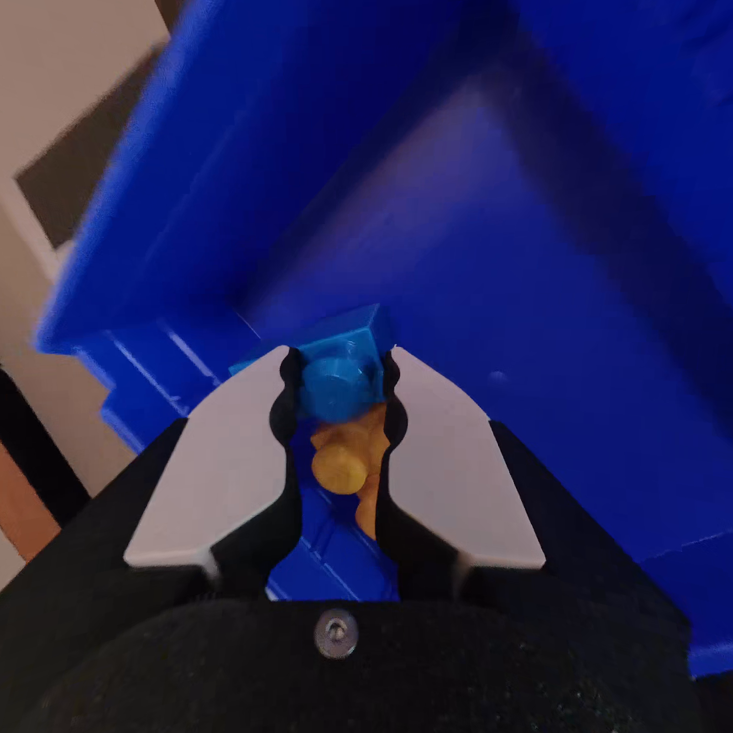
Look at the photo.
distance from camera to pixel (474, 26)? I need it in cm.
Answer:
15.4
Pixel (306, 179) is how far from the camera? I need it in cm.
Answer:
17.0
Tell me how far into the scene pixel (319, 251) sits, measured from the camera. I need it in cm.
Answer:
19.7
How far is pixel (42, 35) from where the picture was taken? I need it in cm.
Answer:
19.3
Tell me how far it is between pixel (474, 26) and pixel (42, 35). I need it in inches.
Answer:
8.9
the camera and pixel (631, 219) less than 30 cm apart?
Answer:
Yes
